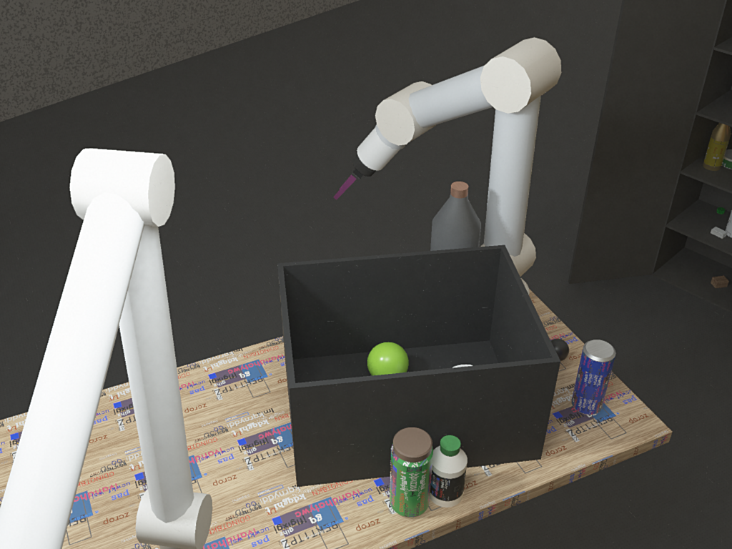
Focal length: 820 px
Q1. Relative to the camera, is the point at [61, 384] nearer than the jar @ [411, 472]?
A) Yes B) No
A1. A

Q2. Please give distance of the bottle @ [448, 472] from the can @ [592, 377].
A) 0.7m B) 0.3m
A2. B

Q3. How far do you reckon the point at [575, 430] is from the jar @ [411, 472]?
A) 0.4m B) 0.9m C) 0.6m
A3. A

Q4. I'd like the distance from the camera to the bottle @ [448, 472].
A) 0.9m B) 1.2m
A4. B

